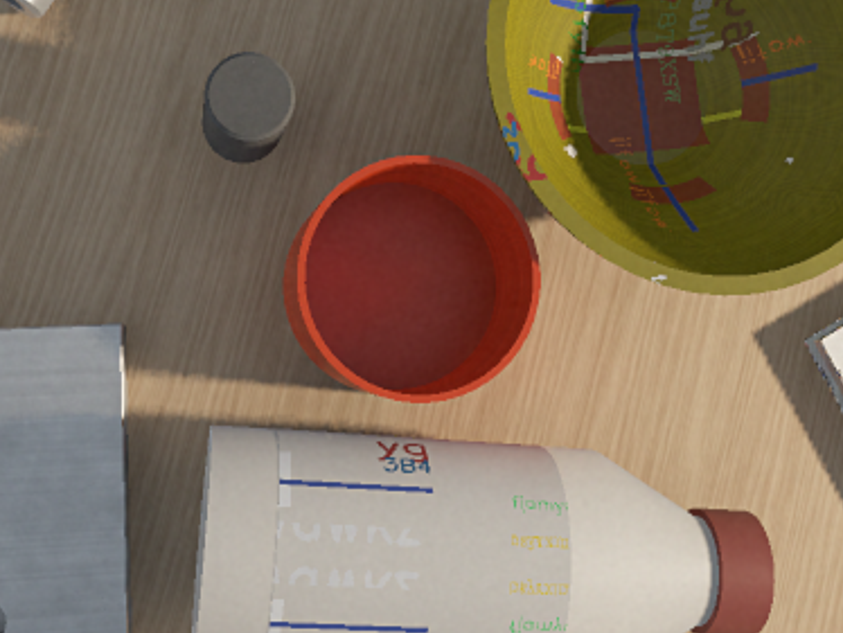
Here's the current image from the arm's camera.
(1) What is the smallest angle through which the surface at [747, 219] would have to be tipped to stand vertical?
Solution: ~36 deg
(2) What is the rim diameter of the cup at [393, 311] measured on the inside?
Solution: ~0.05m
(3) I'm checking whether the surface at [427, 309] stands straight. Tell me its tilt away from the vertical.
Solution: ~90 deg
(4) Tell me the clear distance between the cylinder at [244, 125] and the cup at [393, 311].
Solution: ~0.02m
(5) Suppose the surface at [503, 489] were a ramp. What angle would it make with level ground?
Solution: ~43 deg
